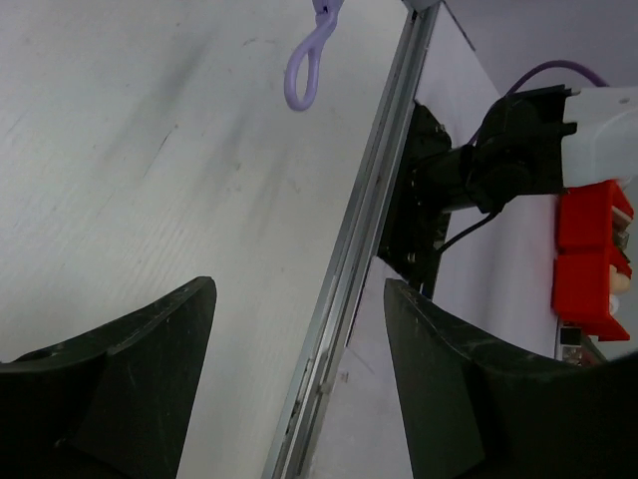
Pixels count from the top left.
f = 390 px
> ok so the spot at pixel <418, 355> and the spot at pixel <278, 411>, which one is further away from the camera in this shot
spot at pixel <278, 411>
> Could you estimate how far the spot at pixel <20, 40> is from the camera, in millimetres? Number only.
199
> How far is the spot at pixel <388, 200> from me, looking through this camera, in millimetres? Number only.
384
> In this picture, how far from the camera is the spot at pixel <248, 459>, in millimetres? Number only.
251
> Please determine how far apart the spot at pixel <214, 190> and the spot at pixel <278, 411> are. Use millimetres. Number only.
158
> Estimate how far from the lens the spot at pixel <282, 102> is. Use millimetres. Number only.
314
> What's the distance from my viewpoint to the spot at pixel <214, 190>, in millimetres? Number only.
262
